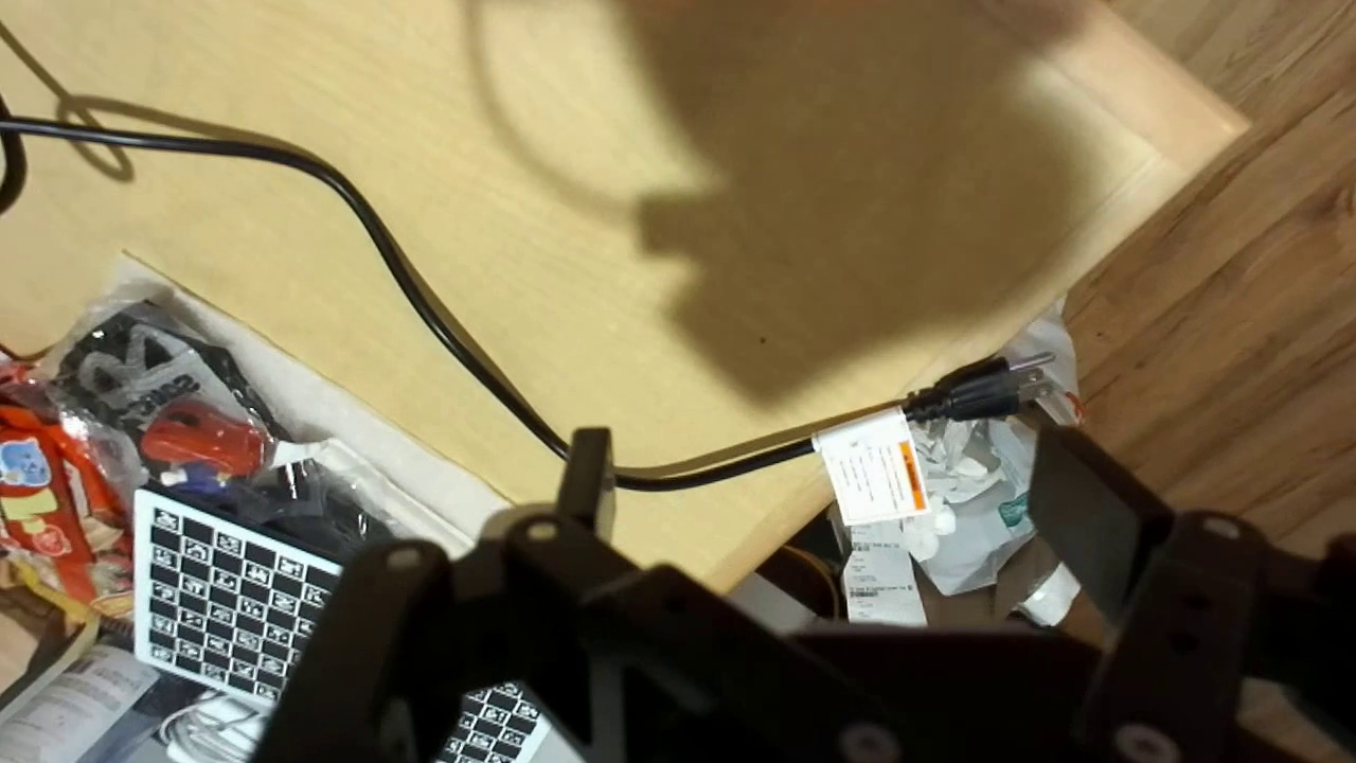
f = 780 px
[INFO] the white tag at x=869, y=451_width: 4.5 cm.
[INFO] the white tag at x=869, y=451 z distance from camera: 39.6 cm.
